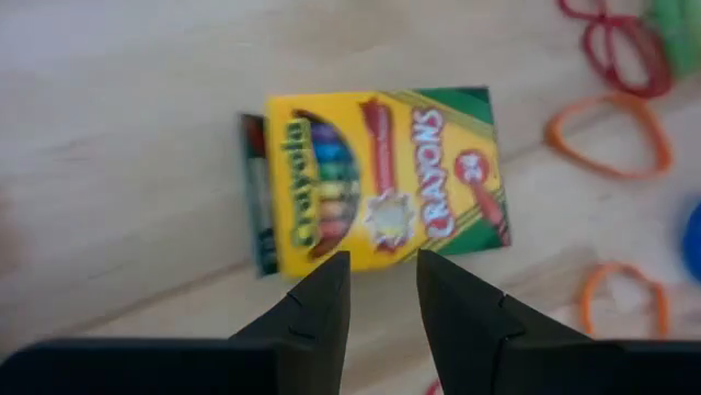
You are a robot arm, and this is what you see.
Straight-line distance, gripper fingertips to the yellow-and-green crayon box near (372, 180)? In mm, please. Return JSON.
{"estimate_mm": 42}
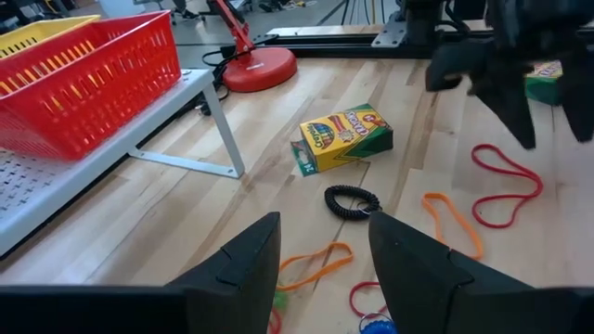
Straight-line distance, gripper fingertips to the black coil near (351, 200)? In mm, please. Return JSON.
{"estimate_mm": 211}
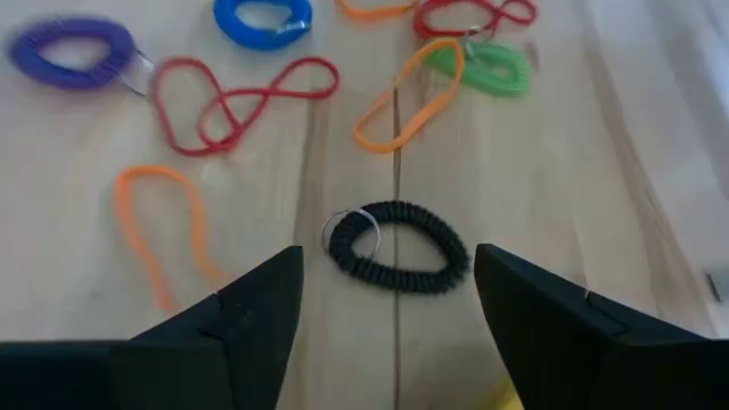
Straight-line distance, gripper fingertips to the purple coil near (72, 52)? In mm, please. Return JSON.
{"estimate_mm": 195}
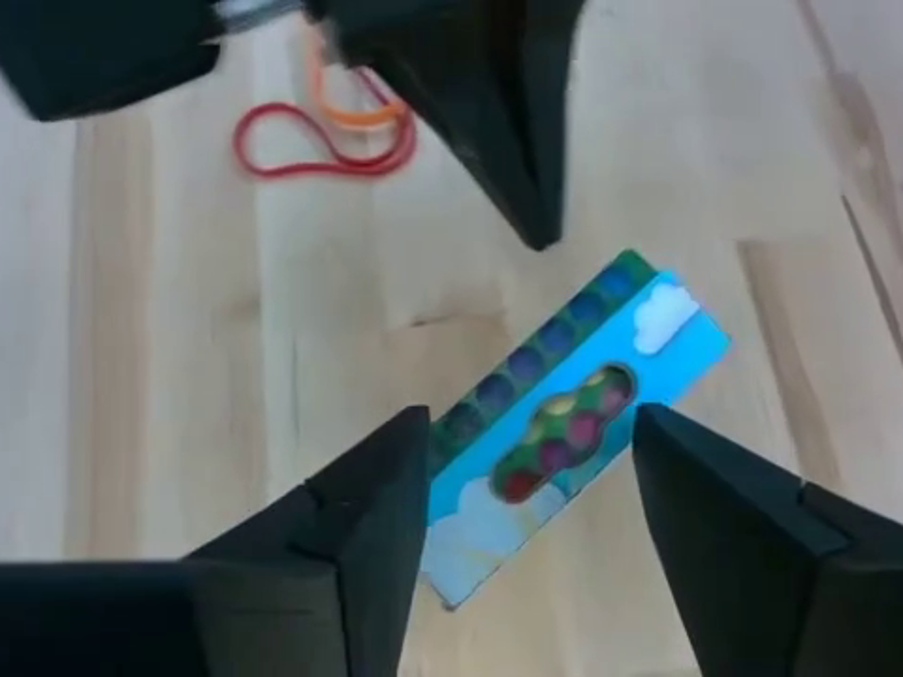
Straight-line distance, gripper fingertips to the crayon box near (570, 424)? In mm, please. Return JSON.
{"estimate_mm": 11}
